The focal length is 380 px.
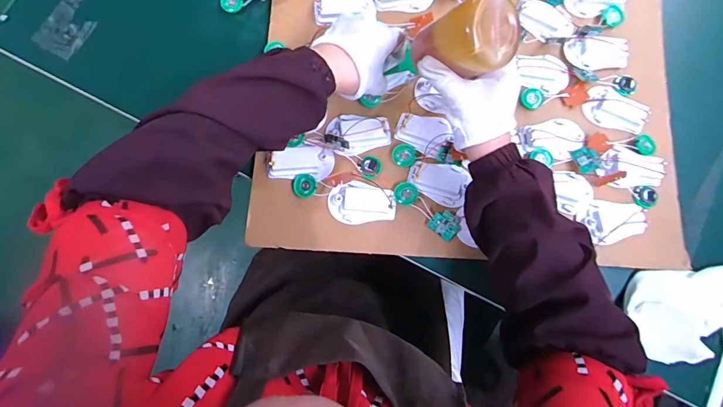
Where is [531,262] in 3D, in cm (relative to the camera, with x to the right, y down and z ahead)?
(15.3, 5.3, 34.4)

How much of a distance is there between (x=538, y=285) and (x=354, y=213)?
0.21 meters

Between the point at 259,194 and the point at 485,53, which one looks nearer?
the point at 485,53

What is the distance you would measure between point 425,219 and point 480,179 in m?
0.10

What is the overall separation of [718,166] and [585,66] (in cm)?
20.4

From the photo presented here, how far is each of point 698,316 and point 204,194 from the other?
21.11 inches

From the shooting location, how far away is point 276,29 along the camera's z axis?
1.663ft

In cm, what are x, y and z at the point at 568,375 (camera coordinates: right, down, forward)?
(16.4, 13.6, 30.3)

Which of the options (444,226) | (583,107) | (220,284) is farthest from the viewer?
(220,284)

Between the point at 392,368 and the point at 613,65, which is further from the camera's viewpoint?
the point at 613,65

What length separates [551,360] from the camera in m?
0.32

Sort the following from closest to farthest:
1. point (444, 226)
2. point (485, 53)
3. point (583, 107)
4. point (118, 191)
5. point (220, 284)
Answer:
1. point (118, 191)
2. point (485, 53)
3. point (444, 226)
4. point (583, 107)
5. point (220, 284)

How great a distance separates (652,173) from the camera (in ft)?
1.56

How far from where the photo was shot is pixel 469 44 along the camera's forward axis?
31.8 cm

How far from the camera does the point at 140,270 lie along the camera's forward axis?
0.885ft

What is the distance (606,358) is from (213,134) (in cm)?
36.6

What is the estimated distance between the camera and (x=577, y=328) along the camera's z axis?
31.8 cm

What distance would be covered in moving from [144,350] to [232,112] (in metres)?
0.19

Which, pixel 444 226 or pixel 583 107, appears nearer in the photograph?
pixel 444 226

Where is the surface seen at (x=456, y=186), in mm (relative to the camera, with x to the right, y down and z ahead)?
(114, -21, 458)

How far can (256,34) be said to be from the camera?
1.665 ft

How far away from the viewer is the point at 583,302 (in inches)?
12.35

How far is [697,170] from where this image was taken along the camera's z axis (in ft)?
1.65
